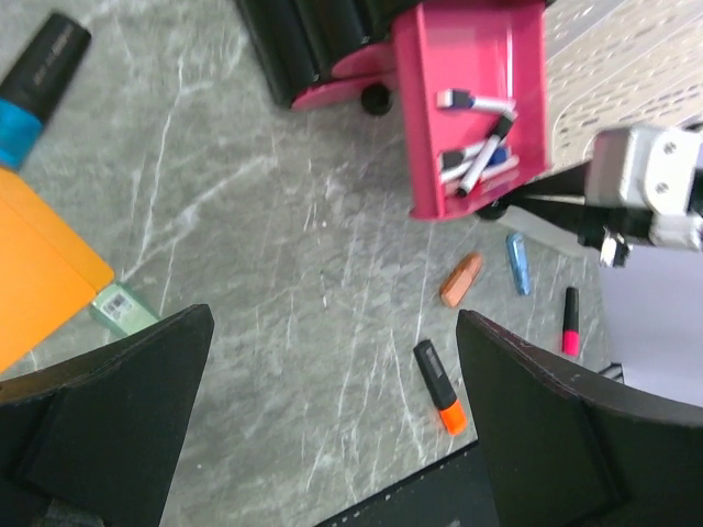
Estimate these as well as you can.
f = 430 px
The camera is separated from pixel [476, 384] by 12.6 cm.
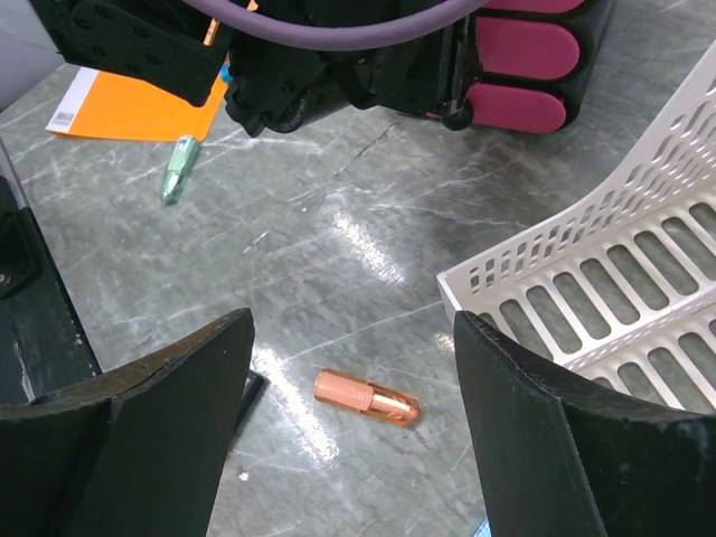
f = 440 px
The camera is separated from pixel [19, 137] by 61.9 cm.
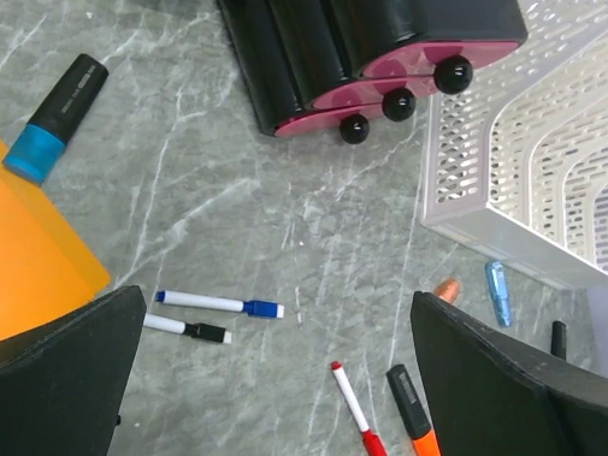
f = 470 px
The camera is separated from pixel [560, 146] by 62.7 cm.
